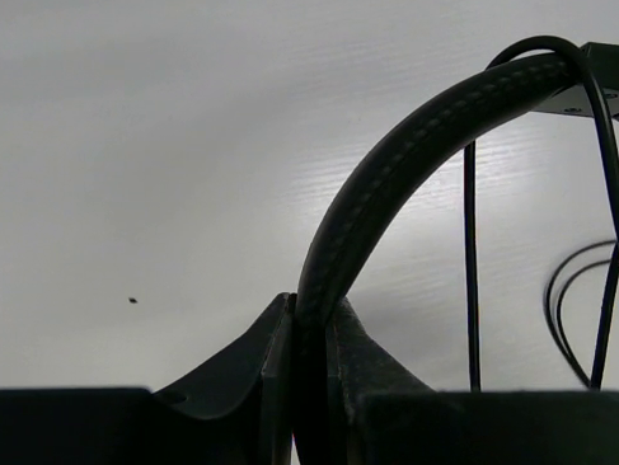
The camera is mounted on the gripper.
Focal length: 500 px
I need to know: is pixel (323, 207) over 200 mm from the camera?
Yes
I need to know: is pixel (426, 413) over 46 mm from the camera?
No
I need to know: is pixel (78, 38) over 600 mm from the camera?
No
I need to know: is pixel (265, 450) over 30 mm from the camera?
Yes
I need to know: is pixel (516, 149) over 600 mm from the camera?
No
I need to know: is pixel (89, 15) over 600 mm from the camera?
No
